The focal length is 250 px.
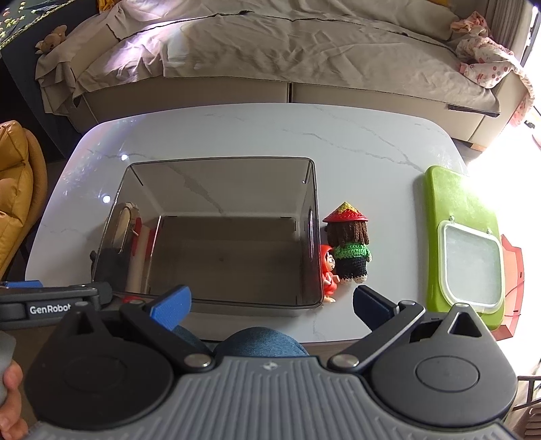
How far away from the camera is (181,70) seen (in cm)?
85.6

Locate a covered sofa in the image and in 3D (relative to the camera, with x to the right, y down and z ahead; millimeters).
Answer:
[271, 51], at (1, -703, 819)

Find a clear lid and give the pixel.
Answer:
(470, 267)

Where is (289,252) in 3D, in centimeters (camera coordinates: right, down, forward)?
(3.2, 4.1, 43.8)

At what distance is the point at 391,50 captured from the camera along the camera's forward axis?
2.635 feet

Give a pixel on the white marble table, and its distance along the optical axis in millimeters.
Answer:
[372,162], 535 millimeters

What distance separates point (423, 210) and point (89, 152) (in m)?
0.901

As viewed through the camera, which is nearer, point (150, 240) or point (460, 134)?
point (150, 240)

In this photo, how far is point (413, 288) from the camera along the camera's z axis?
40.0 cm

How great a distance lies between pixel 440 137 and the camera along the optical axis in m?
0.592

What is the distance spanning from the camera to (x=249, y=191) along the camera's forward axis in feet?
1.361

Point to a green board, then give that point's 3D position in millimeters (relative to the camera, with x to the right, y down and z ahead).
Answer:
[453, 203], at (412, -57, 456)

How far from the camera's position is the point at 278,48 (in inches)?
32.09

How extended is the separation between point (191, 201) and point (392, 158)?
466 mm

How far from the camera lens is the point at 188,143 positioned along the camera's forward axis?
1.873ft

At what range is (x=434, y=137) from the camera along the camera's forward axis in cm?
59.1

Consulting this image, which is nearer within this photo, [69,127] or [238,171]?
[238,171]

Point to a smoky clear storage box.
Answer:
(216, 301)

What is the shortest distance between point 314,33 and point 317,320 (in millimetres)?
1116

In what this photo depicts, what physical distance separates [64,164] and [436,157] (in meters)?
1.807

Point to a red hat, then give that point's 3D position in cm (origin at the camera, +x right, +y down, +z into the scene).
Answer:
(345, 215), at (12.4, -2.3, 40.2)

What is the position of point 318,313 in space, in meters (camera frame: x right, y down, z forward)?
(0.077, 0.137, 0.389)

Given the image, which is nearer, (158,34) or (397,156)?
(397,156)
